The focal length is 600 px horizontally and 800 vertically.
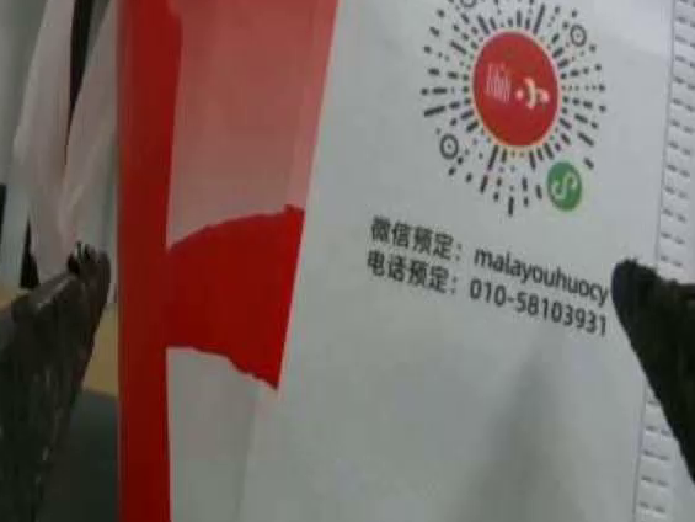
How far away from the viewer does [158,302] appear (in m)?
0.164

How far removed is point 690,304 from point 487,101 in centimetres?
6.0

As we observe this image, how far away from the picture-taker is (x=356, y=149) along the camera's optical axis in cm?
14.4

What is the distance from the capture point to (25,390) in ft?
0.284

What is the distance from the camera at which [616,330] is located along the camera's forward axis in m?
0.146

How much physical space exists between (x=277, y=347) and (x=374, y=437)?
0.090ft

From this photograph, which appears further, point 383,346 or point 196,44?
point 196,44

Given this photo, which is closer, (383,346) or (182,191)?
(383,346)

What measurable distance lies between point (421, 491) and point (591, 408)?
4.3cm

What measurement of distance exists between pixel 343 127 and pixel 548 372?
65mm

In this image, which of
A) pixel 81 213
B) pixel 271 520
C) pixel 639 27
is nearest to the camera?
pixel 271 520

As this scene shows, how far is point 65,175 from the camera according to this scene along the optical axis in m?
0.218

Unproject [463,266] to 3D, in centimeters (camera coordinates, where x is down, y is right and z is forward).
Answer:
(0.1, 2.7, 14.3)

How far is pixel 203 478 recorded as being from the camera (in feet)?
0.469

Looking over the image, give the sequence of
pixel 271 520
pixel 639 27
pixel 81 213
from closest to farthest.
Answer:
pixel 271 520, pixel 639 27, pixel 81 213

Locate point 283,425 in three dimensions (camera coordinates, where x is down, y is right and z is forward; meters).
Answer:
(0.029, -0.015, 0.138)

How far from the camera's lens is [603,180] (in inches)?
5.92

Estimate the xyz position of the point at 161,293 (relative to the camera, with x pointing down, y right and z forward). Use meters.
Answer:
(0.007, -0.052, 0.163)

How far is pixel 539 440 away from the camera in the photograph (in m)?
0.142

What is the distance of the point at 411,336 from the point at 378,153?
0.033 metres

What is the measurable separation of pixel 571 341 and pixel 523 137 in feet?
0.126

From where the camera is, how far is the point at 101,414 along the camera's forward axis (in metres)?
0.453

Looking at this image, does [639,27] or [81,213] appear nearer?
[639,27]
